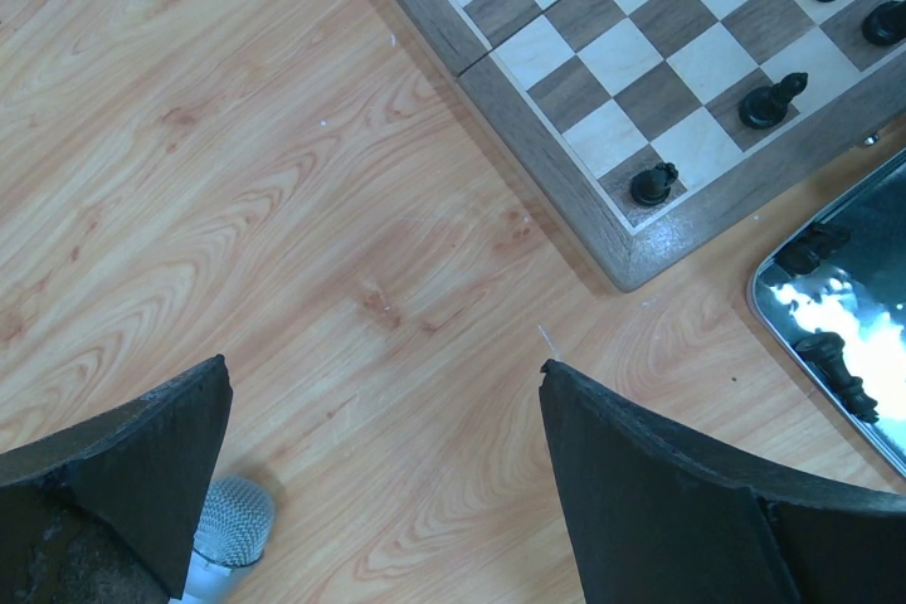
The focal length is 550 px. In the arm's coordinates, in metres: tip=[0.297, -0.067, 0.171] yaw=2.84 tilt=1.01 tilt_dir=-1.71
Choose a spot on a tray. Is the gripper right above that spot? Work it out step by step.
Tray: pixel (855, 290)
Spot straight below the gripper: (454, 367)
Offset right in the picture ≈ 0.196 m
Offset up in the picture ≈ 0.039 m
Picture right, in the arm's axes = (cos(yaw), sin(yaw)) = (cos(2.84), sin(2.84)) = (-0.955, 0.297)
Picture up, in the arm's axes = (-sin(yaw), cos(yaw)) = (-0.297, -0.955)
Move = offset right × picture right + offset up × picture up = 0.196 × (-0.955, 0.297) + 0.039 × (-0.297, -0.955) = (-0.199, 0.021) m
Target = tip + move = (0.297, -0.067) + (-0.199, 0.021) = (0.098, -0.046) m
Distance to move = √((-0.199)² + 0.021²) = 0.200 m
Lined up (within 0.02 m)? 0.200 ≥ 0.02, so no
